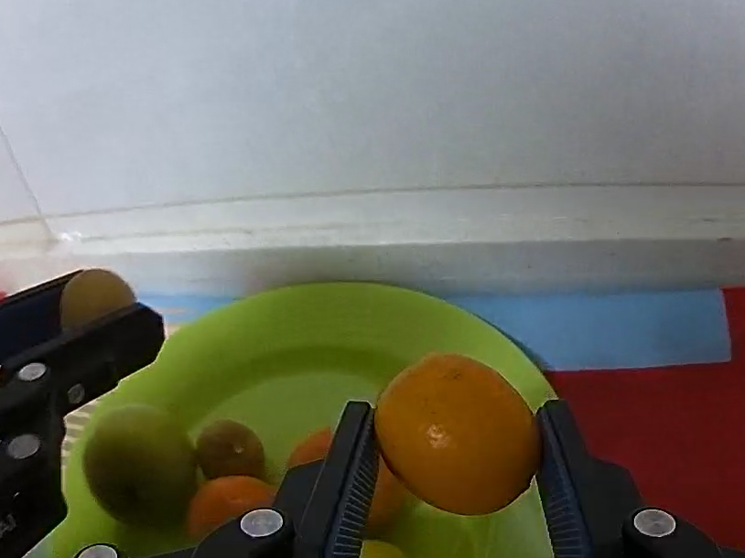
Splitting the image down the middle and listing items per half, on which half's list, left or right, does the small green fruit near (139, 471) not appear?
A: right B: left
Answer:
A
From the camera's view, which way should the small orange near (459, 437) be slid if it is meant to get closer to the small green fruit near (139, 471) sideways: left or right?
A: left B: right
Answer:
A
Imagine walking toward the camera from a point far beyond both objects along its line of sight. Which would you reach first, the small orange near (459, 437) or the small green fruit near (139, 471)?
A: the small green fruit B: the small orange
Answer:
A
